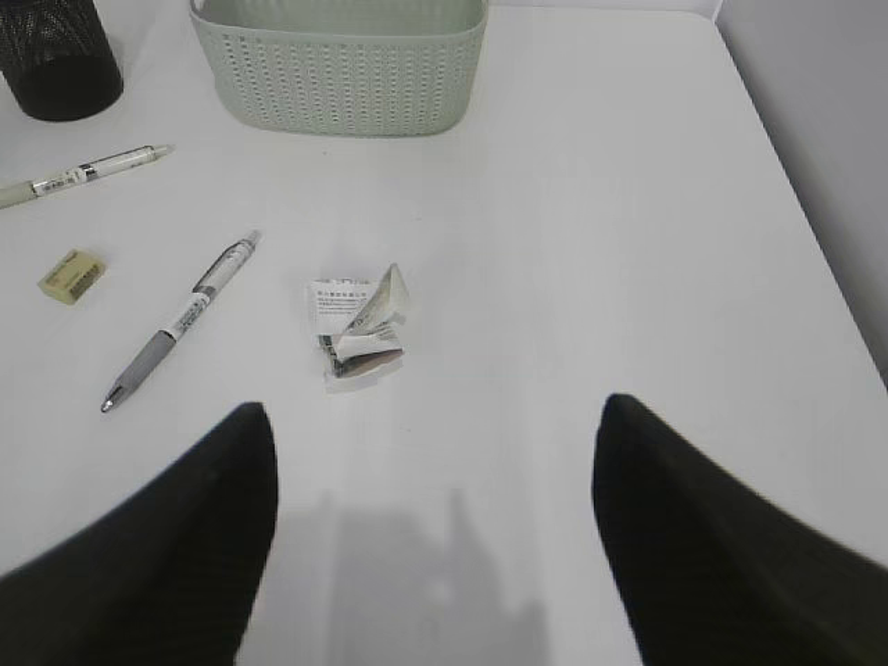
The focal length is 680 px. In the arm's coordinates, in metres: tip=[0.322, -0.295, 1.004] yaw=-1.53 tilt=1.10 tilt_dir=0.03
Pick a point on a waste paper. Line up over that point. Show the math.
Waste paper: at (360, 328)
Spot straight below the gripper: below the picture
Offset right in the picture: about -0.040 m
Offset up in the picture: about 0.181 m
Picture right, in the arm's axes = (cos(yaw), sin(yaw)) = (cos(-1.53), sin(-1.53)) = (0.041, -0.999)
Picture up, in the arm's axes = (-sin(yaw), cos(yaw)) = (0.999, 0.041)
Move = offset right * picture right + offset up * picture up = -0.040 * (0.041, -0.999) + 0.181 * (0.999, 0.041) = (0.179, 0.047) m
Goal = tip + move = (0.322, -0.295) + (0.179, 0.047) = (0.501, -0.248) m
Distance to move = sqrt(0.179^2 + 0.047^2) = 0.185 m
Lined up already (within 0.02 m)? 0.185 >= 0.02, so no
